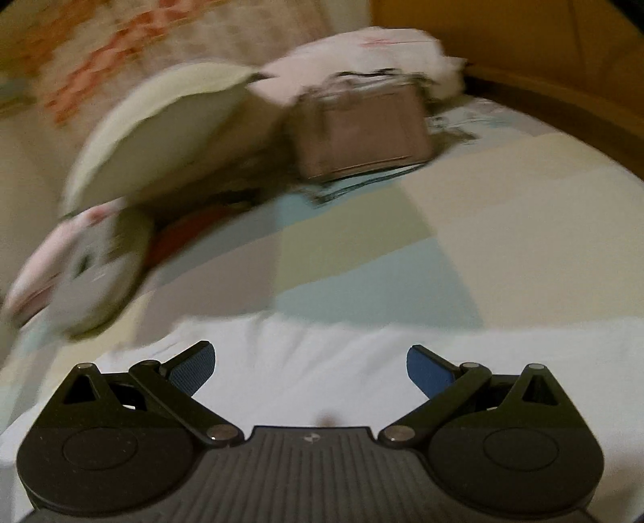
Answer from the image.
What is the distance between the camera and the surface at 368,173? Somewhere near 408 millimetres.
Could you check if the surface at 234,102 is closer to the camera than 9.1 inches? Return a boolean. false
